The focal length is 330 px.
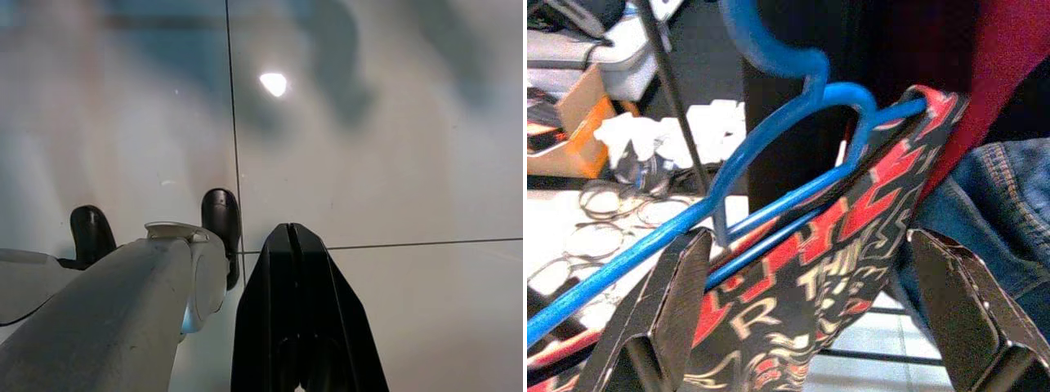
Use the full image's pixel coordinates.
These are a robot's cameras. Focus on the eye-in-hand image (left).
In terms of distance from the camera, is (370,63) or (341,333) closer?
(341,333)

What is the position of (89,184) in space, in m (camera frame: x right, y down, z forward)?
(-0.326, -0.012, 0.631)

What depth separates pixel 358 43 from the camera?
60.5 centimetres

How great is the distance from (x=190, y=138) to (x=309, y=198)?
25.0cm

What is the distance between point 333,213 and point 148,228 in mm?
422

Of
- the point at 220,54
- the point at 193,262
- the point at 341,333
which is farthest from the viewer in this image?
the point at 220,54

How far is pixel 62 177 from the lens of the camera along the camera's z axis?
63.0 centimetres

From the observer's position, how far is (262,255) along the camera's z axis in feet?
0.293

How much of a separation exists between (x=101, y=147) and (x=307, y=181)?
1.288 ft

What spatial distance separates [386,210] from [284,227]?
0.594m

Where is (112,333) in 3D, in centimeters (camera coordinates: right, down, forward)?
(-6.6, 6.3, 14.7)

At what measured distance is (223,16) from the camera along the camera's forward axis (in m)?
0.593

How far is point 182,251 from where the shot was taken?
26.5 centimetres

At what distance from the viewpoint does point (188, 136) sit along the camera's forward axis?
2.033 ft

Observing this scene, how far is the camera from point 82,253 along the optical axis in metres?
0.630

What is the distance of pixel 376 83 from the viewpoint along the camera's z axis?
0.616 m

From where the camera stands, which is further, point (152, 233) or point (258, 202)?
point (258, 202)
